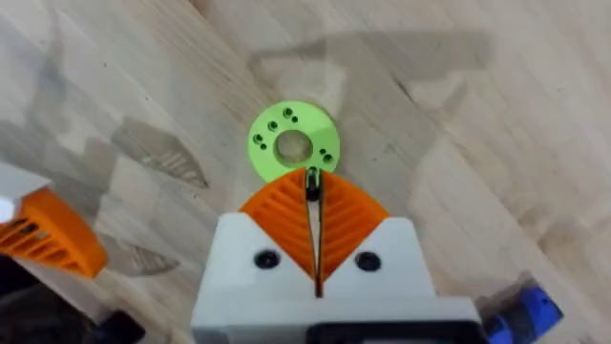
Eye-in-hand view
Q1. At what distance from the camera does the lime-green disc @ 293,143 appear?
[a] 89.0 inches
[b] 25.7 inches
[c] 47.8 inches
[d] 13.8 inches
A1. [d]

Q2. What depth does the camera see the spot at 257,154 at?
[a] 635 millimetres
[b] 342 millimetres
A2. [b]

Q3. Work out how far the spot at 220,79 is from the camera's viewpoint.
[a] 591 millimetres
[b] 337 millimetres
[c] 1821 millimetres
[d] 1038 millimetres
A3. [b]

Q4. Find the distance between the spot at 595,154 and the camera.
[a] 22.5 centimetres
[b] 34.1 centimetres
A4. [b]

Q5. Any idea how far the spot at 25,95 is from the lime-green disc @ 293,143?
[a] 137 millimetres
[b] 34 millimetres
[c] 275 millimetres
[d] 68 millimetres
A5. [c]

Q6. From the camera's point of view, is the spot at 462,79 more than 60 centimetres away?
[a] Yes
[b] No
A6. [b]

